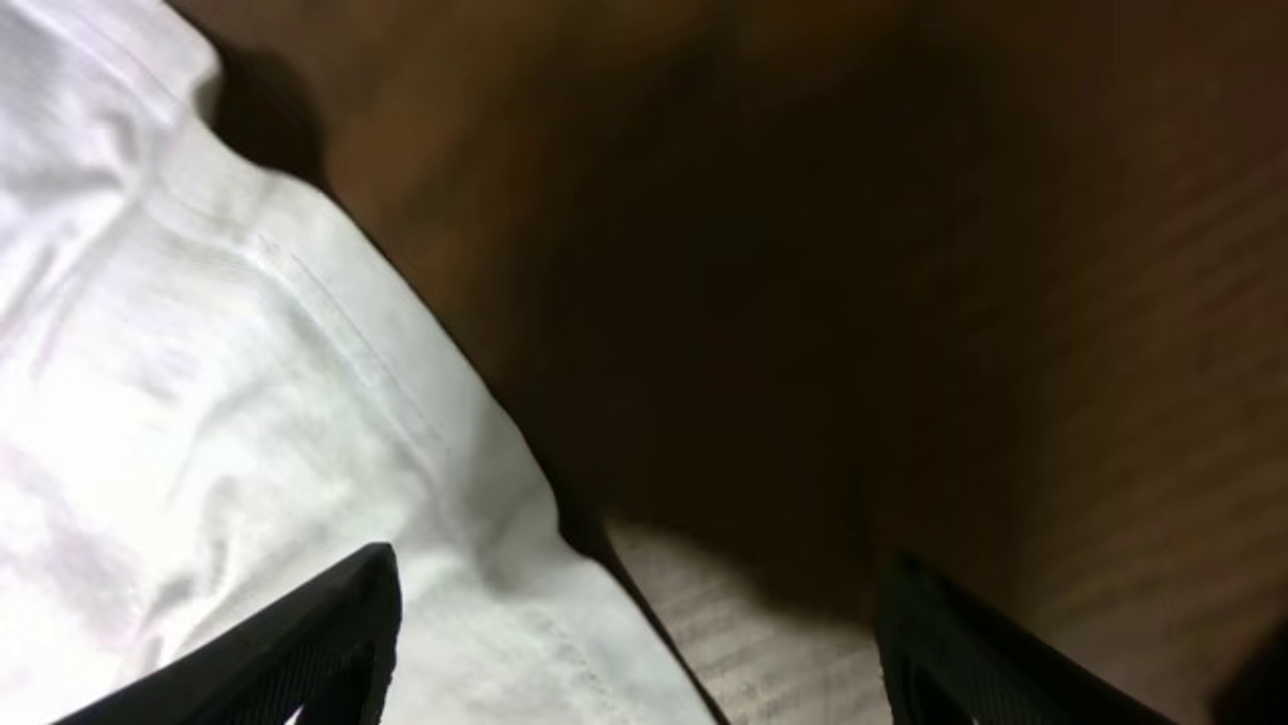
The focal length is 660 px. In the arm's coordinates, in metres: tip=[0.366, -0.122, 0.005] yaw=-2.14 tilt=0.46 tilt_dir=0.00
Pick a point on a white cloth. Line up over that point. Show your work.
White cloth: at (256, 423)
Where the gripper would land: (662, 561)
Error right in the picture ≈ -0.085 m
Error up in the picture ≈ 0.019 m
Picture right, in the arm's axes = (cos(yaw), sin(yaw)) = (cos(-2.14), sin(-2.14)) = (-0.539, -0.842)
Picture up, in the arm's axes = (-sin(yaw), cos(yaw)) = (0.842, -0.539)
Move = error right × picture right + error up × picture up = -0.085 × (-0.539, -0.842) + 0.019 × (0.842, -0.539) = (0.062, 0.061) m
Goal = tip + move = (0.366, -0.122) + (0.062, 0.061) = (0.428, -0.061) m
Length of the move = √(0.062² + 0.061²) = 0.087 m
Lined up already (within 0.02 m)? 0.087 ≥ 0.02, so no
